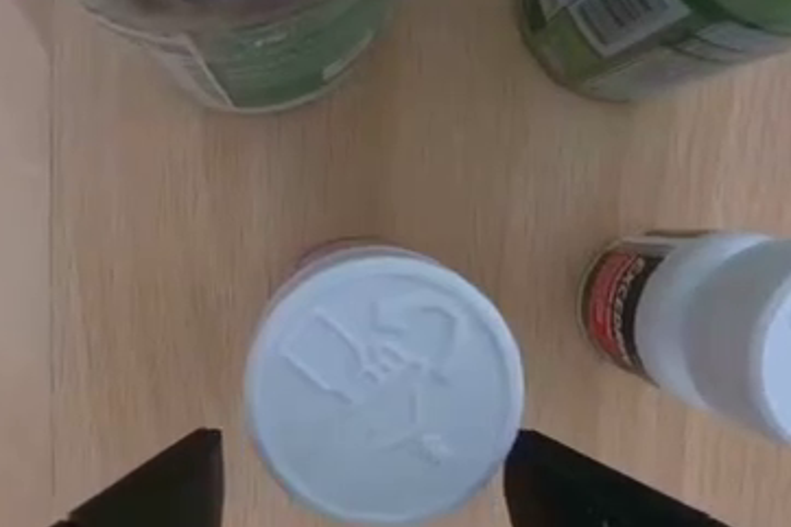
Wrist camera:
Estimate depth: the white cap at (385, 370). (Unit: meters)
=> 0.095
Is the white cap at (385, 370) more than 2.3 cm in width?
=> Yes.
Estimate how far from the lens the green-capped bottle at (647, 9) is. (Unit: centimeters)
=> 11.4
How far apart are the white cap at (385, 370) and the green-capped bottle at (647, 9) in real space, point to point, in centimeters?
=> 7.6
